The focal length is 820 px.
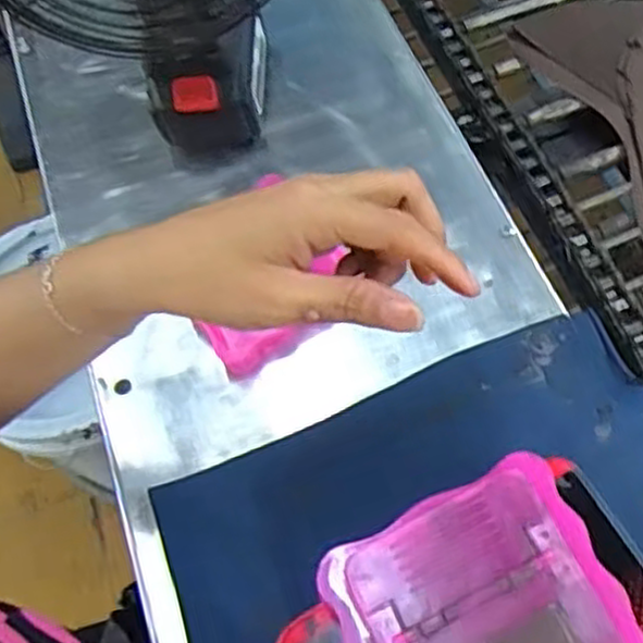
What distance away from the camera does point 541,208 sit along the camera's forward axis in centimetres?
57.6

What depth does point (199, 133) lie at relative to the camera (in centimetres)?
60.1

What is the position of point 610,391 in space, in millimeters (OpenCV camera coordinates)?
(175, 41, 477)

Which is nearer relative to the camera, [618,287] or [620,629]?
[620,629]

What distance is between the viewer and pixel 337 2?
26.67 inches

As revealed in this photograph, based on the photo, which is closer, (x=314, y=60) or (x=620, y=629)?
(x=620, y=629)

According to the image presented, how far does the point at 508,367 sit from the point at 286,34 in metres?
0.357

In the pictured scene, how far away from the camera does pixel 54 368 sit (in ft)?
1.300

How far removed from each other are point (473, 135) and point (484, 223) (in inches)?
4.59

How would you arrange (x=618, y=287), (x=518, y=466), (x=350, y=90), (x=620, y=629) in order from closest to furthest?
(x=620, y=629)
(x=518, y=466)
(x=618, y=287)
(x=350, y=90)

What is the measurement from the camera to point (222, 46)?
527mm

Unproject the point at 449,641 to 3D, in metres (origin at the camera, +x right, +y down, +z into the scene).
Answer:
(0.051, 0.123, 0.321)

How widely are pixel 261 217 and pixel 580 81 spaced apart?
0.390 m

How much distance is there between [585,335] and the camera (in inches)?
19.50

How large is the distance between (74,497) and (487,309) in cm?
95.7

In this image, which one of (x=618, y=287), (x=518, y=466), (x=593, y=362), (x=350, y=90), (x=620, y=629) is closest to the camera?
(x=620, y=629)

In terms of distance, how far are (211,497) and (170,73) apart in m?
0.291

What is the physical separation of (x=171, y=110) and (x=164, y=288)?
292mm

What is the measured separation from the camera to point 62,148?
646mm

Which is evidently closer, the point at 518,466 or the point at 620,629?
the point at 620,629

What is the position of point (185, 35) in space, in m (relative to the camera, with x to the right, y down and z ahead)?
(-0.089, -0.192, 0.549)

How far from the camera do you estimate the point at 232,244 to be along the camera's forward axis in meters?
0.322

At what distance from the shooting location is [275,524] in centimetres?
47.4
